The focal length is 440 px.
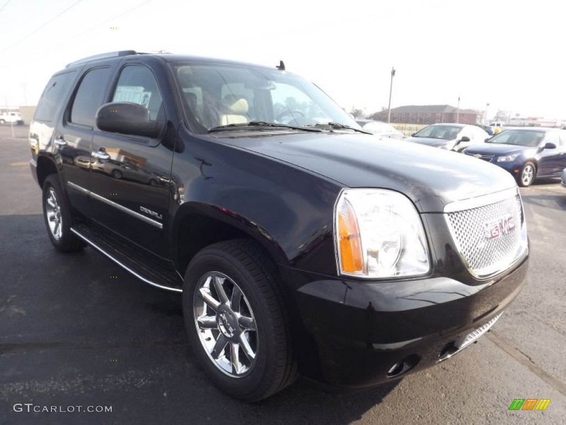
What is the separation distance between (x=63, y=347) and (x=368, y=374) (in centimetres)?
205

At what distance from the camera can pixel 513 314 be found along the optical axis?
361cm

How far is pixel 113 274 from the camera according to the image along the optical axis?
4.23 metres

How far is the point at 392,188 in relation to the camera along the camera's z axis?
6.63ft

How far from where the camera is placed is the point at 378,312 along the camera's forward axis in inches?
70.9

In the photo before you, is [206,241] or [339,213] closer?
[339,213]

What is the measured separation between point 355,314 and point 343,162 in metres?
0.81

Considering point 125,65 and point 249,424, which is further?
point 125,65

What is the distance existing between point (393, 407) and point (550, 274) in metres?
3.11

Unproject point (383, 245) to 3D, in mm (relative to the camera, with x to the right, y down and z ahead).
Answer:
(437, 146, 1923)

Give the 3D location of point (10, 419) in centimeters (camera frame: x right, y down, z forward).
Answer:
(-137, 104, 221)

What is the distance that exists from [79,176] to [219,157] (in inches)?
79.6

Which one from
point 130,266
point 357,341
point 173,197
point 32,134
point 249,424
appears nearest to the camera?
point 357,341

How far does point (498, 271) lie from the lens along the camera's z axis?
2199 millimetres

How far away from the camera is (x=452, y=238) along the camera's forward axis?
6.57 feet

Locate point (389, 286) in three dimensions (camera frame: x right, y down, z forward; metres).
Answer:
(0.45, 0.31, 1.85)

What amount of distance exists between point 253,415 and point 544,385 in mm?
1750

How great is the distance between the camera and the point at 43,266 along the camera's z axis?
4387 mm

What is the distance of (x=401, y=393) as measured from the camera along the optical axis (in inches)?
99.8

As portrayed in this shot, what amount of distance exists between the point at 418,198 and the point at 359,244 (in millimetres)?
366

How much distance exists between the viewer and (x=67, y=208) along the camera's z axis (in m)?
4.34

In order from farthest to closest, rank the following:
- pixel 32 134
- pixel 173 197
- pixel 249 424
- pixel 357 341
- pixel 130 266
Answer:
pixel 32 134 > pixel 130 266 > pixel 173 197 > pixel 249 424 > pixel 357 341
